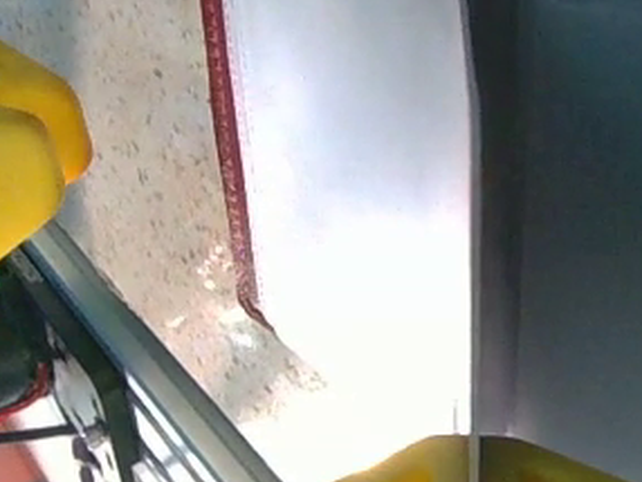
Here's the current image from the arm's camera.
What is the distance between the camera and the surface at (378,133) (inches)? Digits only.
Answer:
5.2
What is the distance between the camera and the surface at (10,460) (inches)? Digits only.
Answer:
30.1
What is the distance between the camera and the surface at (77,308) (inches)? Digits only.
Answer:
15.7
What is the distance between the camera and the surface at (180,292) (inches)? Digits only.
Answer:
10.6
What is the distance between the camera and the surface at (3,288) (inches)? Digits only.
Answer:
17.1
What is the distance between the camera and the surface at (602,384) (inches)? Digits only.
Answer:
4.3
